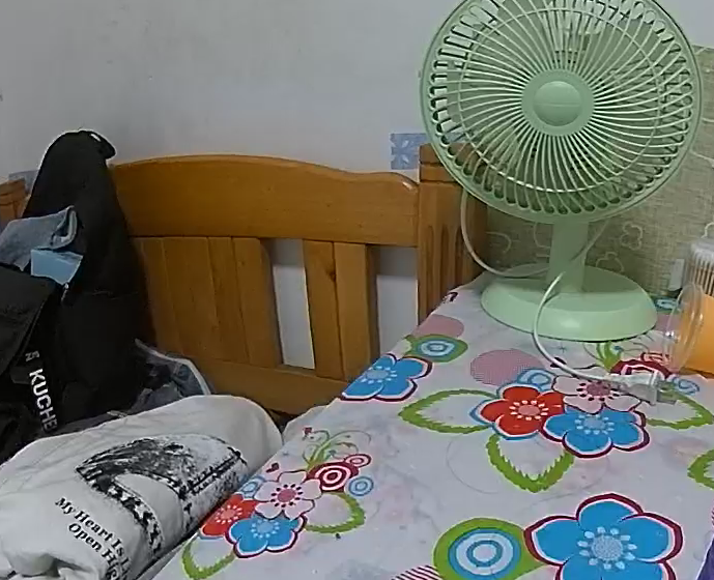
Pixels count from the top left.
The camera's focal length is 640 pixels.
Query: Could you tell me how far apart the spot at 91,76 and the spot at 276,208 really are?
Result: 47.9cm
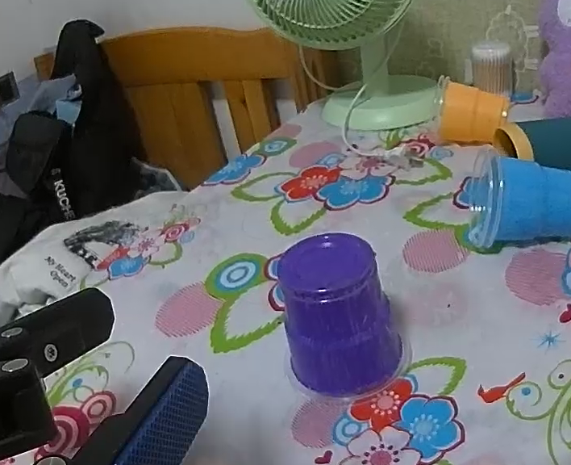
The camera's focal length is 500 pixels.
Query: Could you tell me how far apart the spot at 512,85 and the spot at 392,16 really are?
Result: 21.7cm
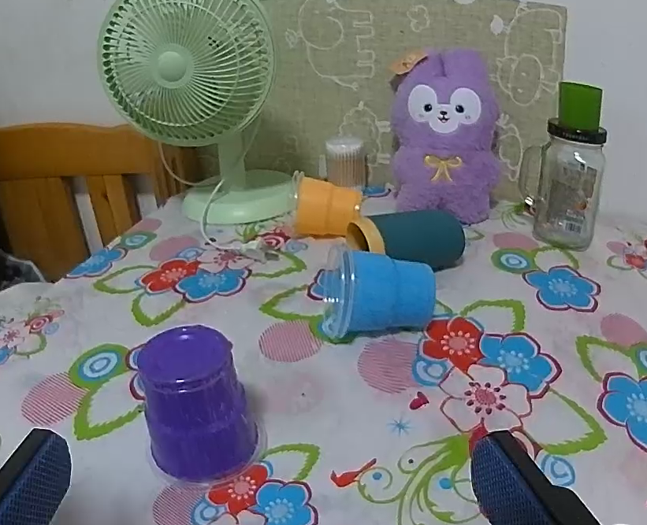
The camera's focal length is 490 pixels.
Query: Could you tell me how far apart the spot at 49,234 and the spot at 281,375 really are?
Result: 81.8cm
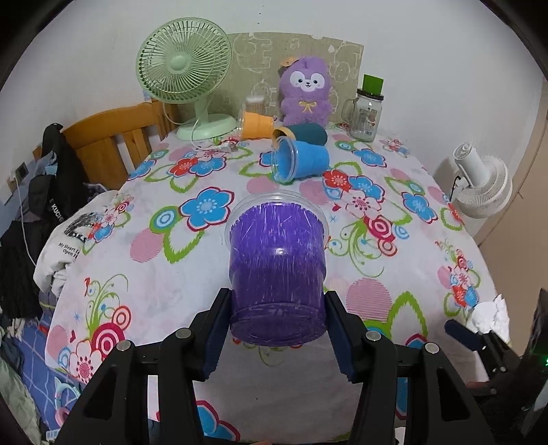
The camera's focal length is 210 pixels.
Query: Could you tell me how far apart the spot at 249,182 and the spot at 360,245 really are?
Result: 20.3cm
